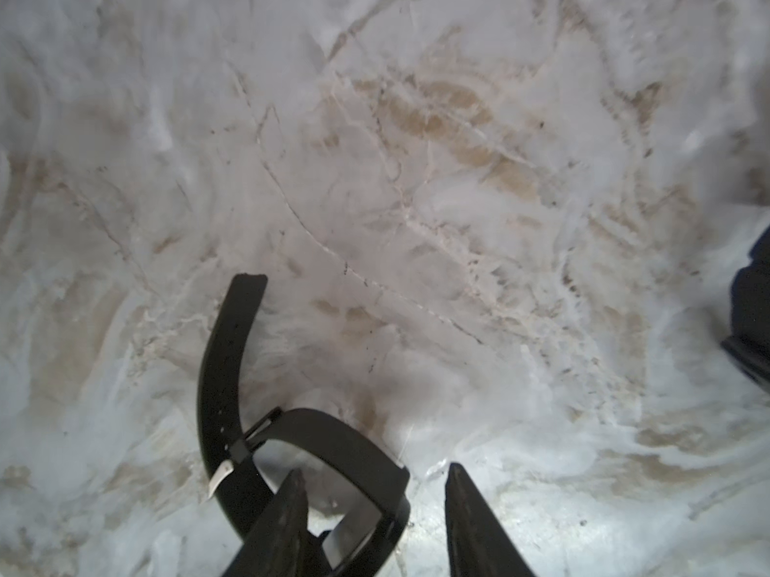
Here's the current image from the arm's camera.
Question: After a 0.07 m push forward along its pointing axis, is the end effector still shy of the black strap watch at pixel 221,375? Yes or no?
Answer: No

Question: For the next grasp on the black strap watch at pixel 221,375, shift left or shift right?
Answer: Should be left.

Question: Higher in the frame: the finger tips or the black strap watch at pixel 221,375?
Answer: In the frame, the black strap watch at pixel 221,375 appears higher than the finger tips.

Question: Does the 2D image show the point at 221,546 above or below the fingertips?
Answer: The point at 221,546 appears below the fingertips in the 2D image.

